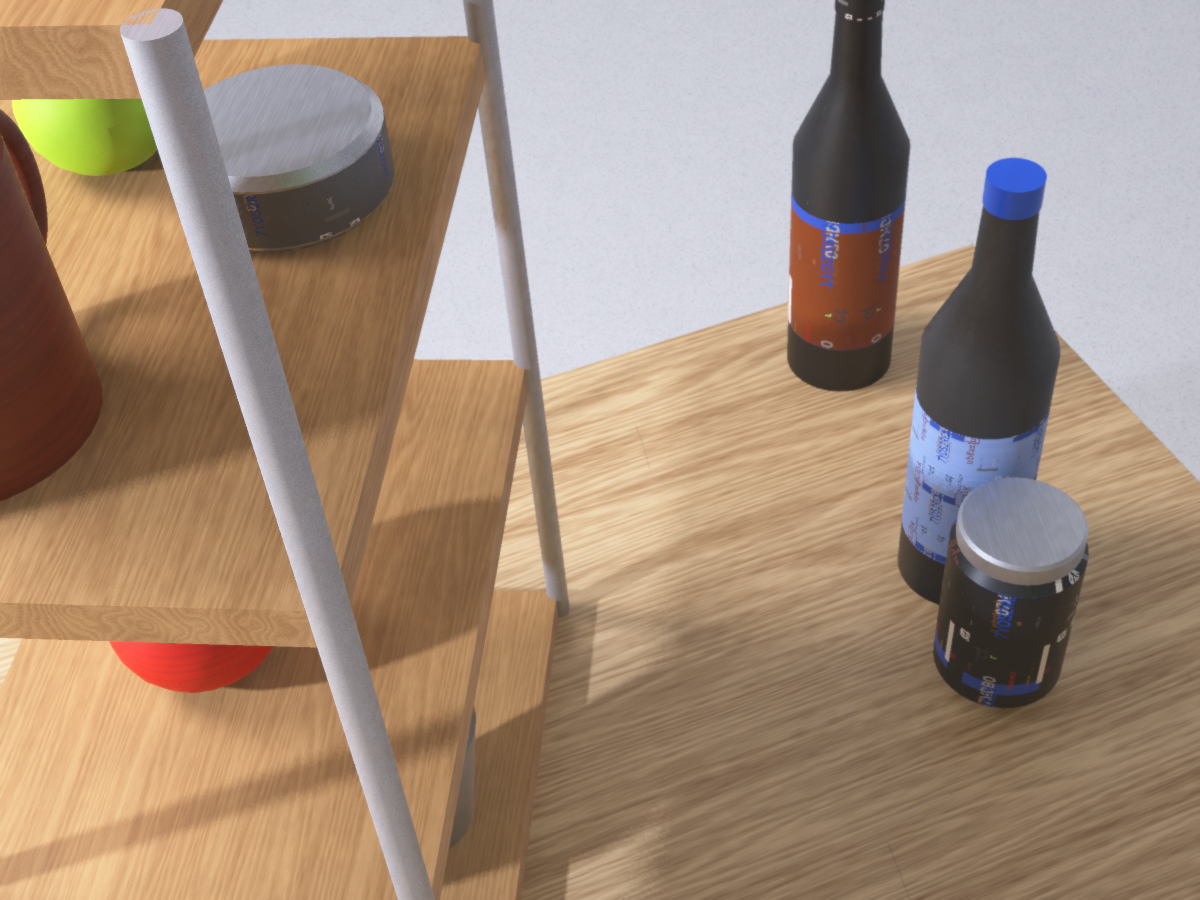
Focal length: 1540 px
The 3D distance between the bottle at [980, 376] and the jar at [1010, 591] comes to twelve centimetres.
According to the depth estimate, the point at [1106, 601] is ninety-six centimetres from the camera.
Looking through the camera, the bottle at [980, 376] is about eighty-three centimetres away.
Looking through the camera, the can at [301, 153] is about fifty-seven centimetres away.
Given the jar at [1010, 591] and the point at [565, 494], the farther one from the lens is the point at [565, 494].
